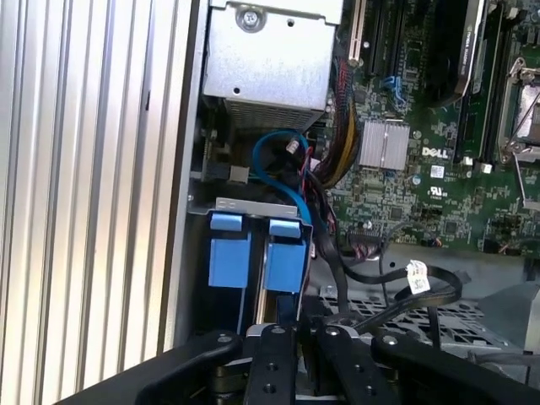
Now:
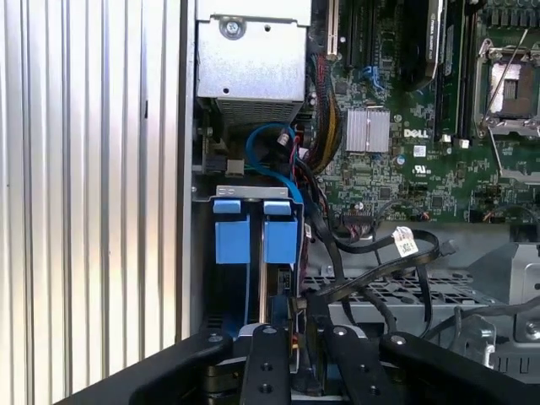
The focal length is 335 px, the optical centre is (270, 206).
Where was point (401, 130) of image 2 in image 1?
[419, 147]
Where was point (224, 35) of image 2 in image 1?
[241, 27]
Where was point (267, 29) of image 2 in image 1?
[291, 23]
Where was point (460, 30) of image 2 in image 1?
[494, 46]
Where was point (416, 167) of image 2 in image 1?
[432, 188]
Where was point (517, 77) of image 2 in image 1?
out of view
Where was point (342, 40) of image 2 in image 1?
[366, 45]
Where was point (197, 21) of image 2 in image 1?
[211, 7]
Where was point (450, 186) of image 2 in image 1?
[466, 212]
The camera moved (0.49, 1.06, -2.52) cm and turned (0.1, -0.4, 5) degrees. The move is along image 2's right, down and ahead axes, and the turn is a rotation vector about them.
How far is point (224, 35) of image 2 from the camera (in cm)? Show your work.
In image 1: (241, 27)
Lens distortion: small
With the camera's turn undone = (241, 27) rotated by (-0.1, 0.4, -5) degrees = (228, 31)
Disparity in x = 228 − 224 = 4 px, too small to triangulate
Estimated depth ≈ 18.9 cm
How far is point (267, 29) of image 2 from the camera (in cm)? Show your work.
In image 1: (291, 23)
Lens distortion: small
With the camera's turn undone = (291, 23) rotated by (-0.1, 0.4, -5) degrees = (277, 22)
Disparity in x = 277 − 267 = 10 px
Pixels from centre = 277 − 270 = 7 px
Depth = (focal length × move right − pixels from centre × move ahead) / disparity = (335 × 0.49 − 7 × (-2.52)) / 10 = (164.15 − (-17.64)) / 10 = 181.79 / 10 = 18.2 cm
